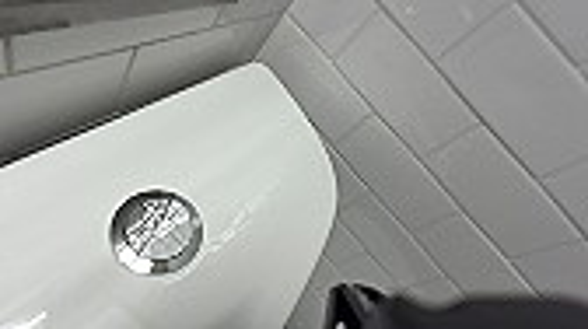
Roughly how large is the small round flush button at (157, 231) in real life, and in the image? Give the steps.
True size ~ 5.8 cm
Opposite edges: (157, 190), (157, 274)
Size in pixels = 274 - 190 = 84 px
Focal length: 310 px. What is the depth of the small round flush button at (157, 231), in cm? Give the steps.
Depth = focal length * true size / size in pixels = 310 * 5.8 / 84 = 21.4 cm
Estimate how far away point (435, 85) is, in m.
0.319
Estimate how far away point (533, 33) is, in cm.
26.1
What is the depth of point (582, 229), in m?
0.309
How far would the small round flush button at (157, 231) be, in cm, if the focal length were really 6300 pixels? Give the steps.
Depth = focal length * true size / size in pixels = 6300 * 5.8 / 84 = 435.0 cm
